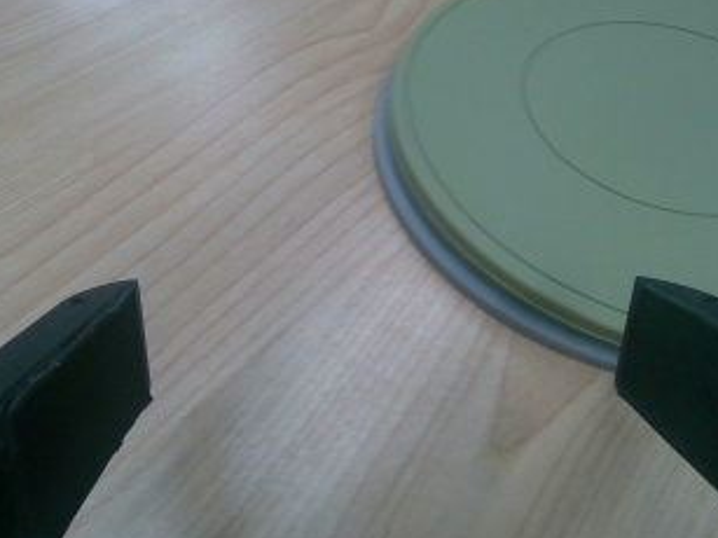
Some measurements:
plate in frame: yes
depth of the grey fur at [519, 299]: no grey fur in view
